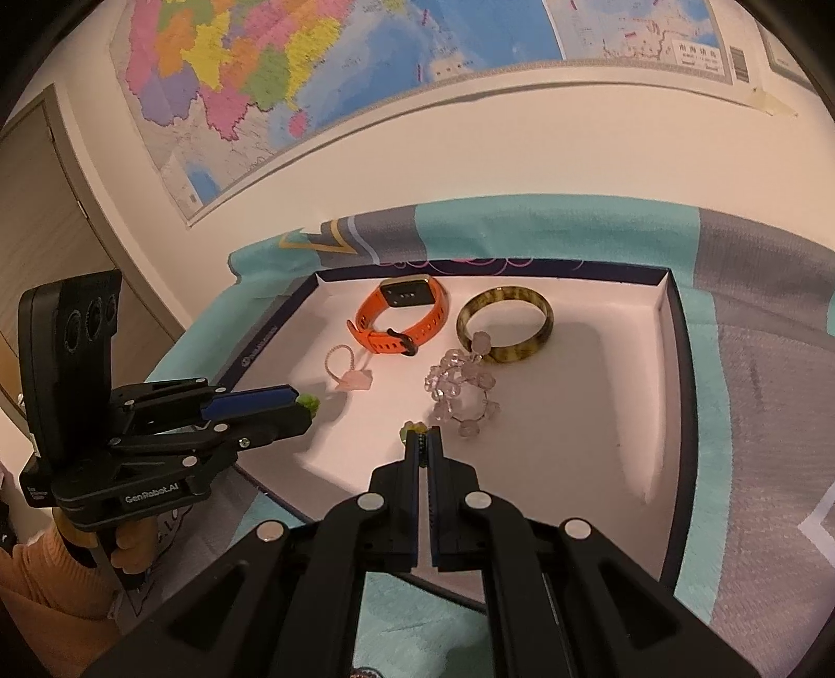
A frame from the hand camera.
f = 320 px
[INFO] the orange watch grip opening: 2.7 inches
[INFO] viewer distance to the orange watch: 9.1 inches
